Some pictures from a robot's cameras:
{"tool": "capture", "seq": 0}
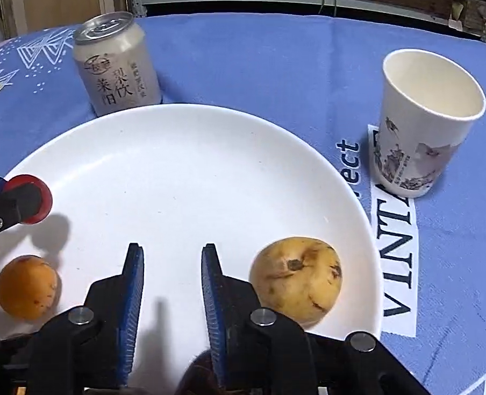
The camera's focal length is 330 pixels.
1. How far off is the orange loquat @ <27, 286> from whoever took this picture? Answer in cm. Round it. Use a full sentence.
From where the picture was taken, the orange loquat @ <27, 286> is about 15 centimeters away.
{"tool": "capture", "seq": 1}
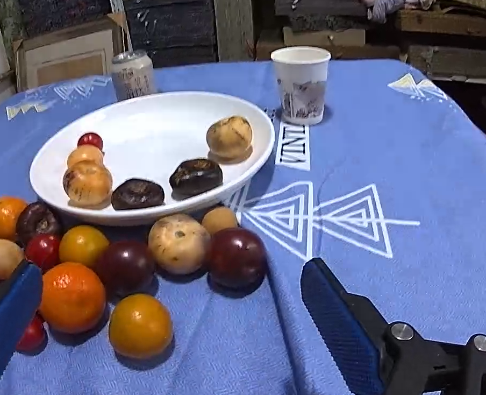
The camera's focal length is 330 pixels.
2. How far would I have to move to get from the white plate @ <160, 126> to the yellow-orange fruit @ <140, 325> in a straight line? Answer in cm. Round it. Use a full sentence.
The Euclidean distance from the white plate @ <160, 126> to the yellow-orange fruit @ <140, 325> measures 30 centimeters.
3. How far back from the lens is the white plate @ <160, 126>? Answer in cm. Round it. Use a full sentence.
The white plate @ <160, 126> sits 41 centimeters from the camera.
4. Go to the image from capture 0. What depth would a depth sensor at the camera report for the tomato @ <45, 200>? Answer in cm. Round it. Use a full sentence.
Along the camera's viewing axis, the tomato @ <45, 200> is 16 centimeters out.
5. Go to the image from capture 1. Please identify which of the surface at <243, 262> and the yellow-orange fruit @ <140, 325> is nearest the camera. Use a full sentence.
Weighing the surface at <243, 262> against the yellow-orange fruit @ <140, 325> for camera distance, the nearer is the yellow-orange fruit @ <140, 325>.
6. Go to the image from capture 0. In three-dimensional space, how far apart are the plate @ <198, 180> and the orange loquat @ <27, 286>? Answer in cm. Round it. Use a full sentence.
The 3D distance between the plate @ <198, 180> and the orange loquat @ <27, 286> comes to 13 centimeters.
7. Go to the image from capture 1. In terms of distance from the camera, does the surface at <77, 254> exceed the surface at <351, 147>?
No.
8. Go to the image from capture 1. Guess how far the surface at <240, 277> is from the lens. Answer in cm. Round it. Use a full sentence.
The distance from the camera to the surface at <240, 277> is 20 centimeters.
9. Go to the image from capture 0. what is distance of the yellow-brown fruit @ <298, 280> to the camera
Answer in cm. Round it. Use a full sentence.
The distance from the camera to the yellow-brown fruit @ <298, 280> is 15 centimeters.
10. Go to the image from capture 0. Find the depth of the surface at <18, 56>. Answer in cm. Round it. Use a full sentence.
Looking through the camera, the surface at <18, 56> is about 38 centimeters away.
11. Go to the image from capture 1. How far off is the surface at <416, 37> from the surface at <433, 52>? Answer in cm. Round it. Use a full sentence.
Measured in 3D, the distance from the surface at <433, 52> to the surface at <416, 37> is 9 centimeters.
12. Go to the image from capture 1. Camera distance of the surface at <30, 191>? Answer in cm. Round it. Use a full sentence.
Looking through the camera, the surface at <30, 191> is about 32 centimeters away.
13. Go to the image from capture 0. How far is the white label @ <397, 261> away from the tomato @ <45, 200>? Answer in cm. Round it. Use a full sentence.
distance from the white label @ <397, 261> to the tomato @ <45, 200> is roughly 22 centimeters
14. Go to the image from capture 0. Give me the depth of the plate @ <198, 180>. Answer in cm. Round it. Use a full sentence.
The plate @ <198, 180> lies at roughly 23 centimeters from the camera.
